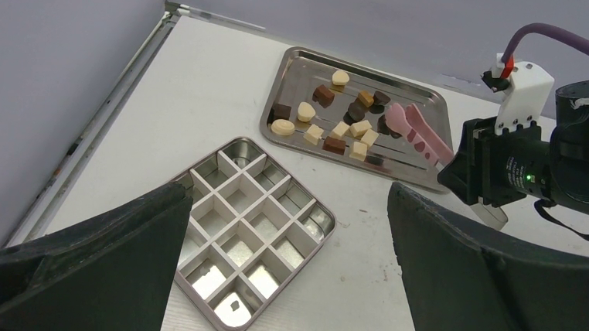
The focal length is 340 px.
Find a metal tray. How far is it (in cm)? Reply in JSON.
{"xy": [224, 261], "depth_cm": 36.9}
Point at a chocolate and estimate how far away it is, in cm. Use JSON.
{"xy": [333, 145], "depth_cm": 54.7}
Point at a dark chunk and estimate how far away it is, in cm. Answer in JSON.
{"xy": [381, 99], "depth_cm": 64.5}
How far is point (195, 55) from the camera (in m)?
0.62
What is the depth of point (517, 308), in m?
0.06
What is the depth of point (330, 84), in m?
0.66
